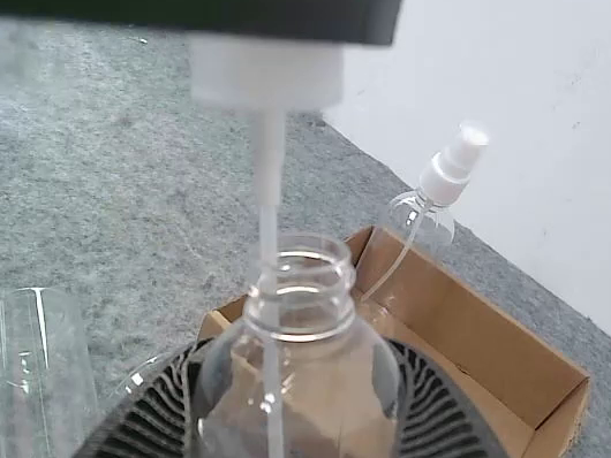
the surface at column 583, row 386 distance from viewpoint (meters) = 0.290
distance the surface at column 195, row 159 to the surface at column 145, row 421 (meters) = 0.364
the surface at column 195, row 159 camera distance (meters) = 0.439
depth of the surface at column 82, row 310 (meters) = 0.283
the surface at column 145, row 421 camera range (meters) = 0.093
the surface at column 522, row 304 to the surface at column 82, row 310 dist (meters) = 0.330
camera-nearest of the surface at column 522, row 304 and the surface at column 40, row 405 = surface at column 40, row 405
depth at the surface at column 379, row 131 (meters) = 0.550
